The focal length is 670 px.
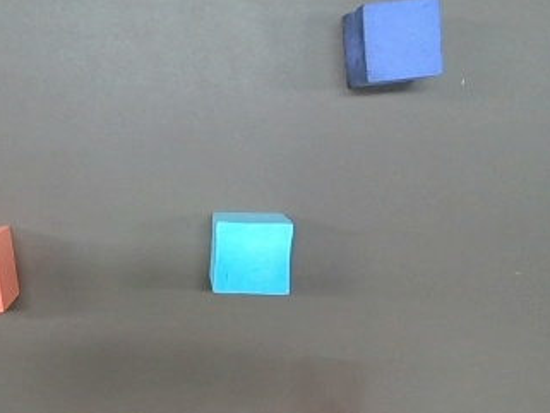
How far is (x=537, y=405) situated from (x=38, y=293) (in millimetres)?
473

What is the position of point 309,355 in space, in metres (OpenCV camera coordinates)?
(0.030, 0.136, 0.610)

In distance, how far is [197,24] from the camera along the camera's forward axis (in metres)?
0.56

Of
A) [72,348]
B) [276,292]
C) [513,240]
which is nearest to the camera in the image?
[276,292]

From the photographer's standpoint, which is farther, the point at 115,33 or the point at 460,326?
the point at 460,326

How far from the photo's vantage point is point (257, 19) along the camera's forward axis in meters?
0.57

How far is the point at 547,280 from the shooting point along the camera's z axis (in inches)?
25.02

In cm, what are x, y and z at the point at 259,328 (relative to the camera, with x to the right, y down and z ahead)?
(-1.5, 11.0, 60.0)

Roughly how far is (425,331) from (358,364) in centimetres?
6.7

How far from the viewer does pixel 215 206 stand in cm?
58.1

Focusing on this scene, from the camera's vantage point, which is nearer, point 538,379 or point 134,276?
point 134,276

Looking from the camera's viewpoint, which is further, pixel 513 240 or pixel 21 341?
pixel 513 240

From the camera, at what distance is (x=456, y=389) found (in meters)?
0.64

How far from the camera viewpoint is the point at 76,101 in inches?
21.72

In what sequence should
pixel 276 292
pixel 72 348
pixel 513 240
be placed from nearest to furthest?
pixel 276 292 → pixel 72 348 → pixel 513 240

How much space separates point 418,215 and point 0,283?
0.36m

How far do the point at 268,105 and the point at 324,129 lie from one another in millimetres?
53

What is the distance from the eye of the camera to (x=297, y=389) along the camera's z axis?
61.2 cm

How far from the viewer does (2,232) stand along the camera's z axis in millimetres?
531

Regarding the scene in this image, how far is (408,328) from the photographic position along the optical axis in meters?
0.62

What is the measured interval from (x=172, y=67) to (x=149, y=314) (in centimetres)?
21.6

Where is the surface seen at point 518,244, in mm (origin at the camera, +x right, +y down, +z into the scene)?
(214, 35, 627)
